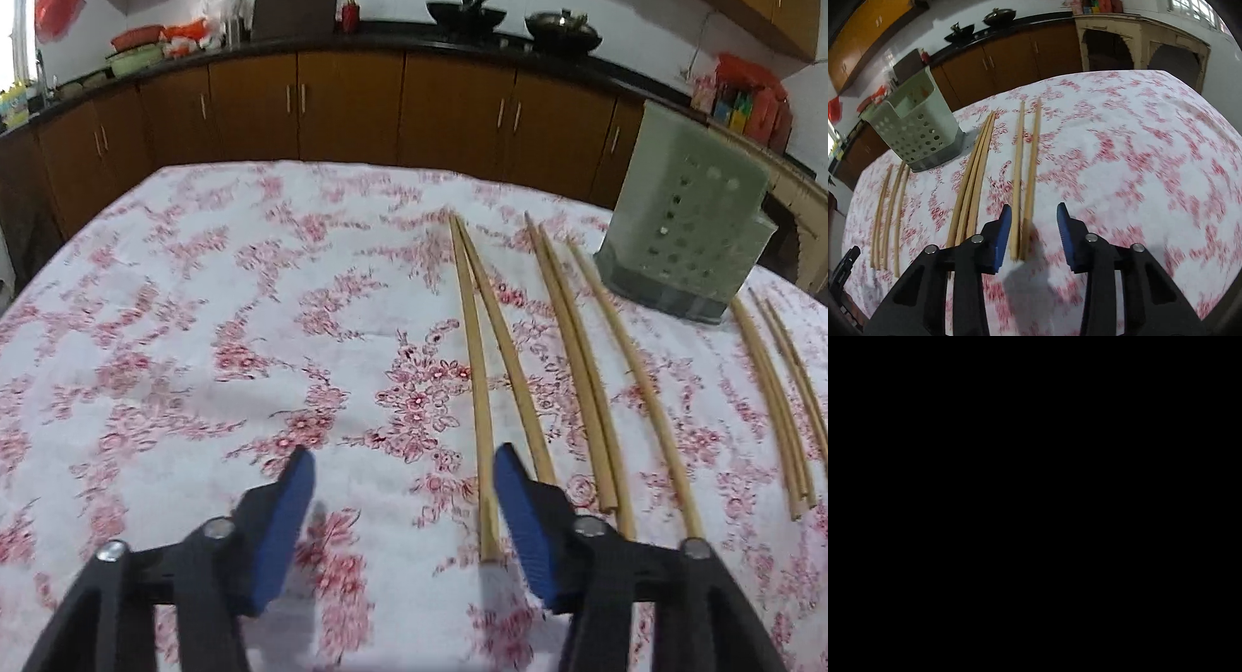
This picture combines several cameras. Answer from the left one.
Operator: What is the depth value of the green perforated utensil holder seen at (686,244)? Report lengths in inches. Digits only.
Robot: 8.9
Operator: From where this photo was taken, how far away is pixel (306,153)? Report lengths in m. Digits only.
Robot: 1.345
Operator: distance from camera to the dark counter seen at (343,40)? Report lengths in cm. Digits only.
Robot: 103.8
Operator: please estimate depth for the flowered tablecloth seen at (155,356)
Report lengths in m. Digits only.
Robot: 0.181
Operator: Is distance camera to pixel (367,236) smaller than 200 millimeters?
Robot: No
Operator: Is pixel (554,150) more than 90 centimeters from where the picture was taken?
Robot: Yes
